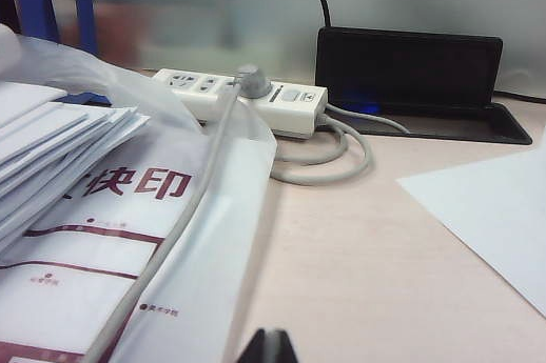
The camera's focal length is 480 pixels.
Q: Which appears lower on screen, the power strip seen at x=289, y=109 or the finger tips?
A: The finger tips.
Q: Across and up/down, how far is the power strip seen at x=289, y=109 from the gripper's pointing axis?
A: Left: 2.2 cm, then down: 11.8 cm.
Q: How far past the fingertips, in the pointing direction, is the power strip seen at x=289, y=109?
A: 36.4 cm.
